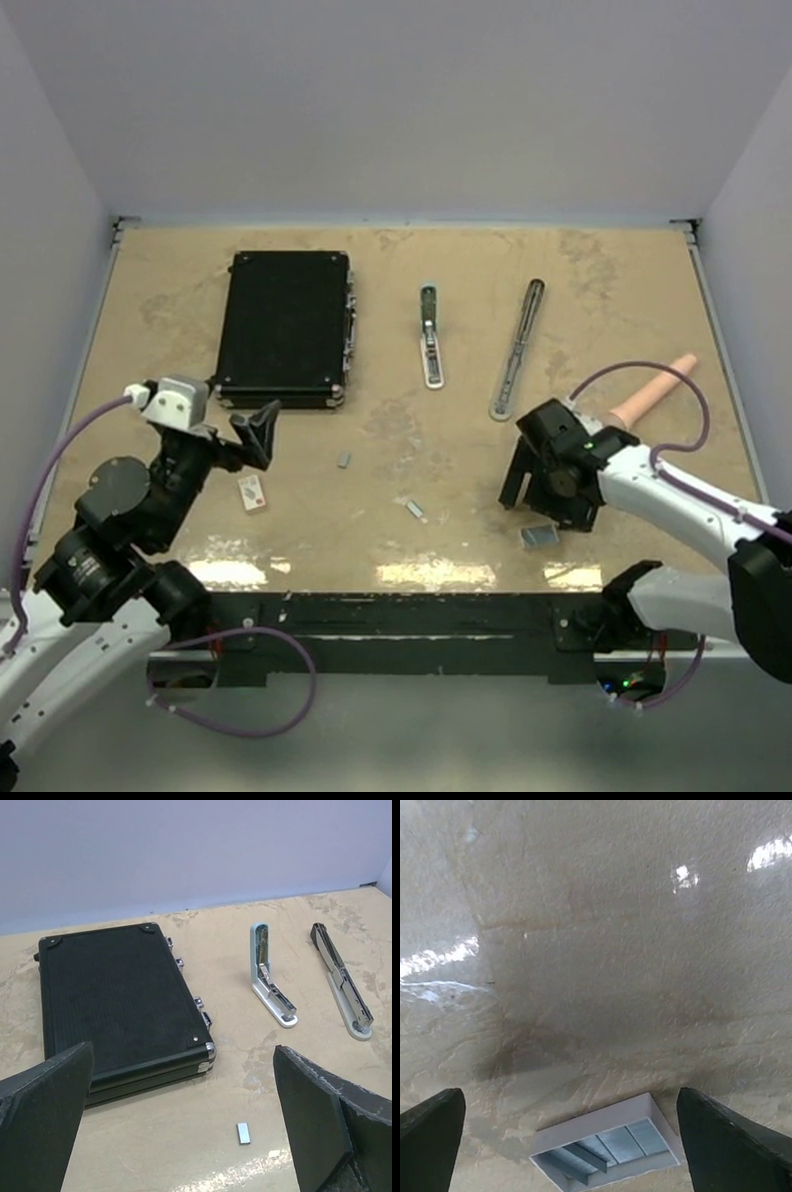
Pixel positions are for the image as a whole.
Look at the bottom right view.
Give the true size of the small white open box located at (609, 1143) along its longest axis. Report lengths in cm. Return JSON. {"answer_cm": 5.5}
